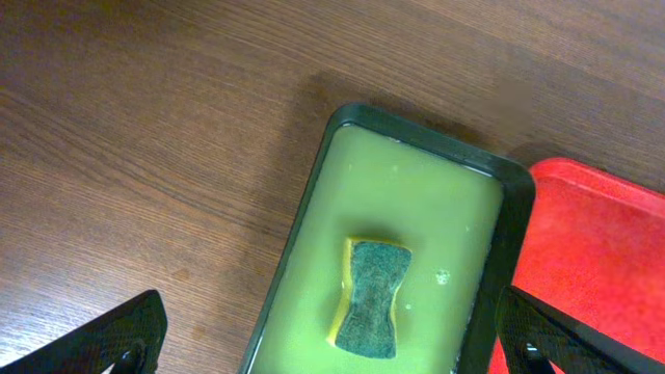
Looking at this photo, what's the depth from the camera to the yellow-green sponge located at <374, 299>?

10.9 inches

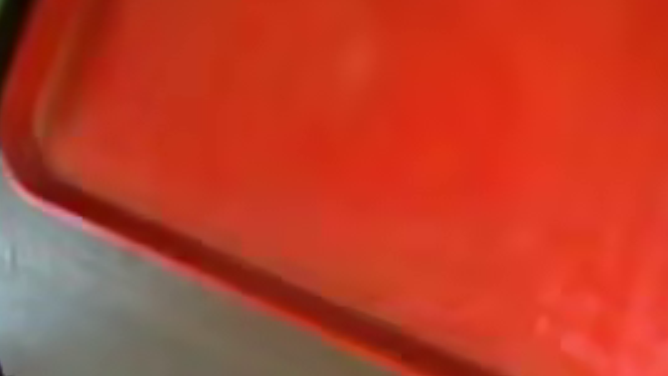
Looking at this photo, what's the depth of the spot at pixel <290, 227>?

15.6 inches

